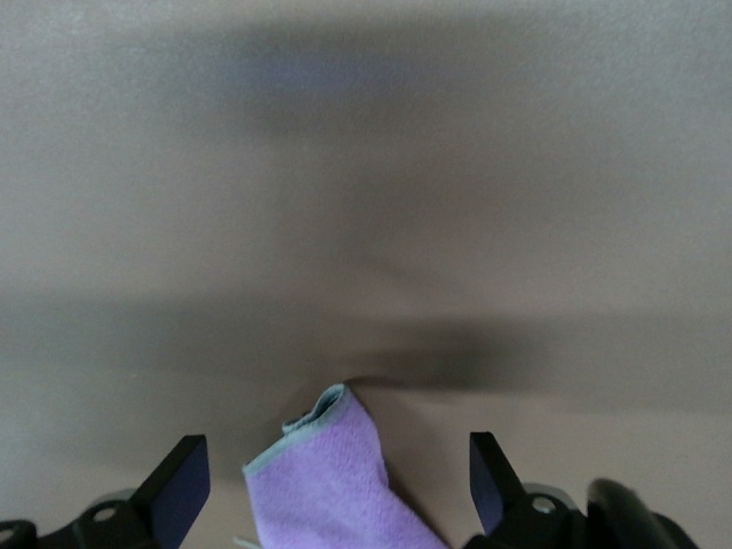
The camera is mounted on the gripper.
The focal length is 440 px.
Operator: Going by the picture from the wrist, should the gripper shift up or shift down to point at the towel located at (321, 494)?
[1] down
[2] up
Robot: 1
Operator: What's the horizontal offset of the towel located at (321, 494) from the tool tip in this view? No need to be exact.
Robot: 1 centimetre left.
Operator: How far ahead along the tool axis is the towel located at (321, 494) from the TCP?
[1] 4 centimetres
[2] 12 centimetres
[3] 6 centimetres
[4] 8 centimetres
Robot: 1
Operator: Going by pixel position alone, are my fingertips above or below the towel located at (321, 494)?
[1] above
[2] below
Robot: 1
